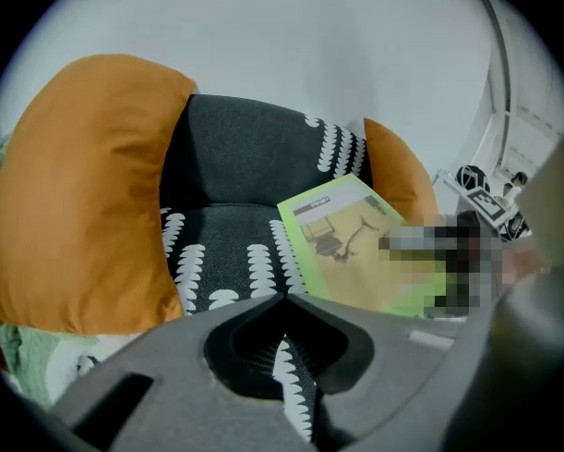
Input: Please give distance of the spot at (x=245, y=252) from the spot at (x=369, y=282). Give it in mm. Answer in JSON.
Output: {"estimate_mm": 227}
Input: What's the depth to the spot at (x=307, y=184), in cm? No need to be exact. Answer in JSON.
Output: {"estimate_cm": 42}
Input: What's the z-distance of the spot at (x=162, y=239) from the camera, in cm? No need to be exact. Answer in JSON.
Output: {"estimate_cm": 17}
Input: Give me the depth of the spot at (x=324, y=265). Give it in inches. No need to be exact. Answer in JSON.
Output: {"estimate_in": 6}
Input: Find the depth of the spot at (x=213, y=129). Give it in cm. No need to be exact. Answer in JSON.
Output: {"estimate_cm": 28}
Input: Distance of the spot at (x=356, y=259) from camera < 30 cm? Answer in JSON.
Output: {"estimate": true}
